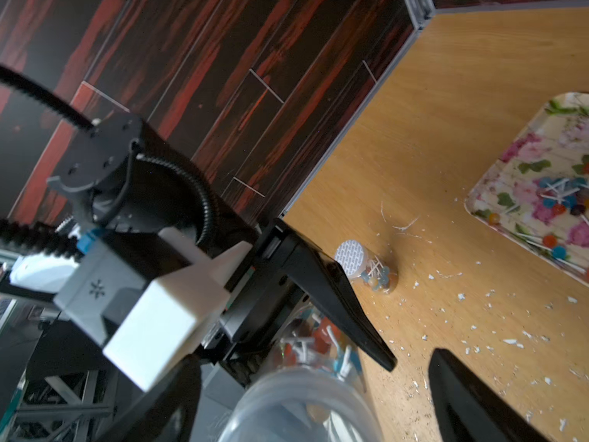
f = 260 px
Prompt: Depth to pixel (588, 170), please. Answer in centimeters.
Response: Its depth is about 31.0 cm.

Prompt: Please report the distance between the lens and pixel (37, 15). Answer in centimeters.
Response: 44.7 cm from the camera.

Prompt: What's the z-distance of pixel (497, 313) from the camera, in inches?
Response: Looks like 13.0 in.

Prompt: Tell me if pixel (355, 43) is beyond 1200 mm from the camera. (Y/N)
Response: N

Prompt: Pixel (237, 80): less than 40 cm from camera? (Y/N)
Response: N

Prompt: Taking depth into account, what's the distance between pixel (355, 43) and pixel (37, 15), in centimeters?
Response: Approximately 62.9 cm.

